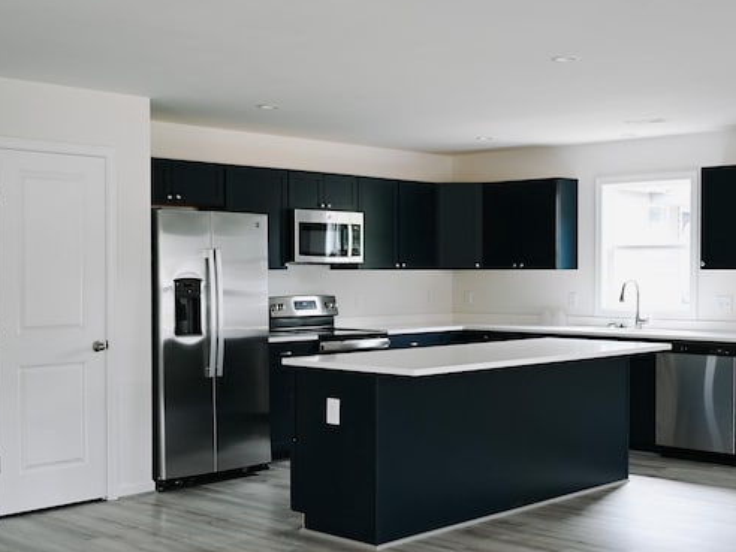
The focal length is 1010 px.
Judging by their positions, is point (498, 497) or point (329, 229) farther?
point (329, 229)

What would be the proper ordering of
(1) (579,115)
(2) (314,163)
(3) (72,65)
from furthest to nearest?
(2) (314,163)
(1) (579,115)
(3) (72,65)

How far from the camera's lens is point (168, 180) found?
6.89m

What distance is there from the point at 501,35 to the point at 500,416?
2129 millimetres

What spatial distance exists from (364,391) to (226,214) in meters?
2.21

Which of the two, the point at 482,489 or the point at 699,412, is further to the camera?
the point at 699,412

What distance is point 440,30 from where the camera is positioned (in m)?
4.57

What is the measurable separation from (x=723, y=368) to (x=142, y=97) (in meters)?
4.34

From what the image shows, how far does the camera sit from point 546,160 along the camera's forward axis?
8858 millimetres

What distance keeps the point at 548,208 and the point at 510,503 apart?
11.3ft

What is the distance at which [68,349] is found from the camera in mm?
5944

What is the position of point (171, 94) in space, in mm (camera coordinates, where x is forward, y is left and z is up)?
(6209, 1191, 1096)

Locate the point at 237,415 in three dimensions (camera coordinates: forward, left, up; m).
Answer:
(6.75, 0.87, -0.93)

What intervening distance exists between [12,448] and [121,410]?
2.33 ft

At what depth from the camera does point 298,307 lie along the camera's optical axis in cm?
792

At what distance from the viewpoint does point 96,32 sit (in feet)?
15.2

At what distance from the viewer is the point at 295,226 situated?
767 centimetres

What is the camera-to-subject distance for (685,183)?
7981 mm

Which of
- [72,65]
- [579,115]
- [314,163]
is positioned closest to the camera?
[72,65]

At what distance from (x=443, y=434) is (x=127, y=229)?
2.38 m

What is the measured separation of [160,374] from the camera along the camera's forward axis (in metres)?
6.37

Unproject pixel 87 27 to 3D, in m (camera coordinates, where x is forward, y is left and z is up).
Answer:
(4.55, 1.24, 1.10)

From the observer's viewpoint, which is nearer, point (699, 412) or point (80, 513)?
point (80, 513)
